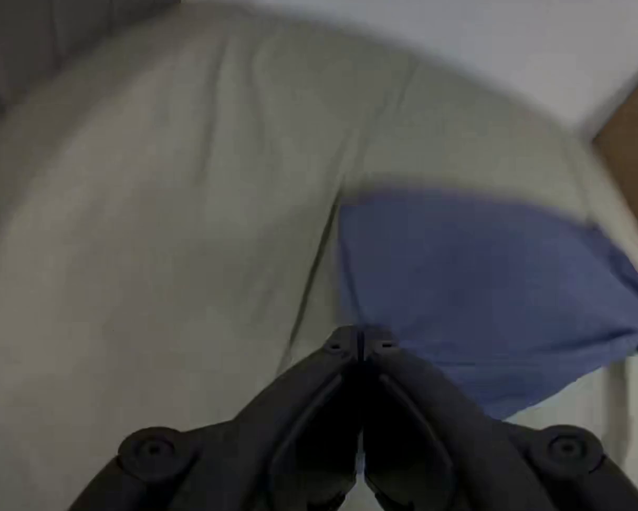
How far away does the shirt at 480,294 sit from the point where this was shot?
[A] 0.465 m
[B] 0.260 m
[B] 0.260 m

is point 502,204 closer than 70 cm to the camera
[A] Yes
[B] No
[A] Yes

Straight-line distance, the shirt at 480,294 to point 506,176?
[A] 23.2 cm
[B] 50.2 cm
[A] 23.2 cm

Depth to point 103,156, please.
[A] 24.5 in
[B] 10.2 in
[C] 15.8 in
[B] 10.2 in

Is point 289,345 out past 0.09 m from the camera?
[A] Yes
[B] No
[A] Yes

